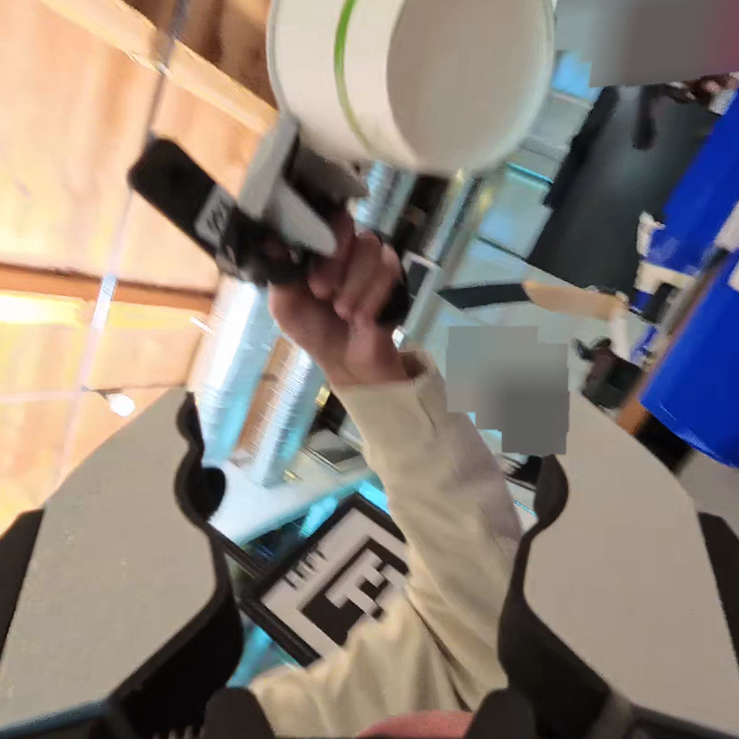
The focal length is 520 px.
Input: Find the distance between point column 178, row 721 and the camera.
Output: Roughly 0.064 metres.
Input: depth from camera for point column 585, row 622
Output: Roughly 0.065 metres.
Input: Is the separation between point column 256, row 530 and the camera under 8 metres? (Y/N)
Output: Y.
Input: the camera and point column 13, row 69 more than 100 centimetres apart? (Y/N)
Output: Y.
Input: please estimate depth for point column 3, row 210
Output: Roughly 2.487 metres.
